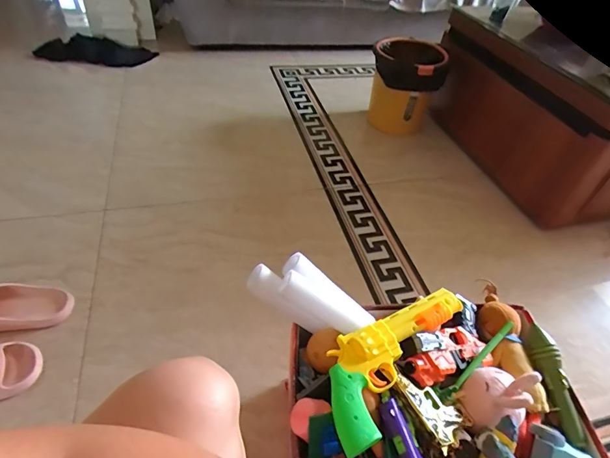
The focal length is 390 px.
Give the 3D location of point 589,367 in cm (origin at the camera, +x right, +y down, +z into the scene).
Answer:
(64.2, 31.3, 87.2)

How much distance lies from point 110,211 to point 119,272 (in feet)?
0.80

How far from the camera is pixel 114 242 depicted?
102.0cm

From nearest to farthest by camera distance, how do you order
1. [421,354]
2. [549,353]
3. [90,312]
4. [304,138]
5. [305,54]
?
[421,354]
[549,353]
[90,312]
[304,138]
[305,54]

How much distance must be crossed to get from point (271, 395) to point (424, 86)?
119.2cm

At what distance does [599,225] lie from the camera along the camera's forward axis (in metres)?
1.25

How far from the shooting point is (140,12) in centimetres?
173.7

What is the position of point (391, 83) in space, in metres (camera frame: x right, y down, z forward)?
(0.325, -0.547, 1.455)

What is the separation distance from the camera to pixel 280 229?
108.0 cm

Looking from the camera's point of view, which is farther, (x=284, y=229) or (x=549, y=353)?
(x=284, y=229)

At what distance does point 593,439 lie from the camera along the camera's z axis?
0.51 metres

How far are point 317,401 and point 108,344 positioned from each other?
53.3 cm

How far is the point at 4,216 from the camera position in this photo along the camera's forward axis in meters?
1.03

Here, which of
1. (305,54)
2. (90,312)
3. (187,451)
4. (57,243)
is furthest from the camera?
(305,54)

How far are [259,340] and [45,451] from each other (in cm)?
58.1

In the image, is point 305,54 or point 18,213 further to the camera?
point 305,54

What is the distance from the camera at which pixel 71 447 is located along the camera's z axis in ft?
0.86

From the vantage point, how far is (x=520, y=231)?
125.0cm

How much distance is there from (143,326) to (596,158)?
1210 millimetres

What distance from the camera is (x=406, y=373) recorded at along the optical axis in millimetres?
505

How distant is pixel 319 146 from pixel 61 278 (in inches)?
35.78

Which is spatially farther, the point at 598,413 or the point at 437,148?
the point at 437,148

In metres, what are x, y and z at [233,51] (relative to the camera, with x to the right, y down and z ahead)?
(-0.359, -0.884, 1.929)
